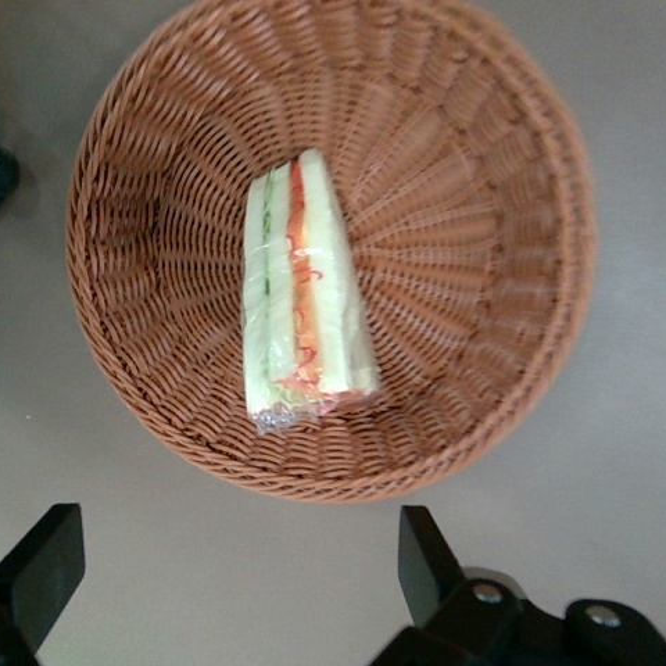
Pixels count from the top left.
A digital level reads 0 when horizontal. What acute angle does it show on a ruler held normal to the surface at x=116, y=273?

31 degrees.

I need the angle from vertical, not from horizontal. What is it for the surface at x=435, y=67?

34 degrees.

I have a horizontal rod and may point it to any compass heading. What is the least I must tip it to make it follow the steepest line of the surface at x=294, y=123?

3 degrees.

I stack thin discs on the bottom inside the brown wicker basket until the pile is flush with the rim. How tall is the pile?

4.2 cm.

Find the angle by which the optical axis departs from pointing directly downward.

15 degrees.

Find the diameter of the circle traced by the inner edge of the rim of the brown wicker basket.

27.4 cm.

